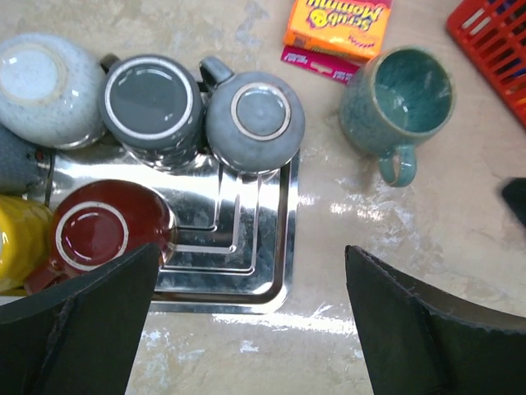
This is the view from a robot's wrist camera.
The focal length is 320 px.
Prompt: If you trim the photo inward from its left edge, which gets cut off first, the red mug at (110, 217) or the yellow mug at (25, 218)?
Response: the yellow mug

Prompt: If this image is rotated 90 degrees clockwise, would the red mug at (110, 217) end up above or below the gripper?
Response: above

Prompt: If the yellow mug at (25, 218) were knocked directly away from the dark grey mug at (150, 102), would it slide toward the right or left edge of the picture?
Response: left

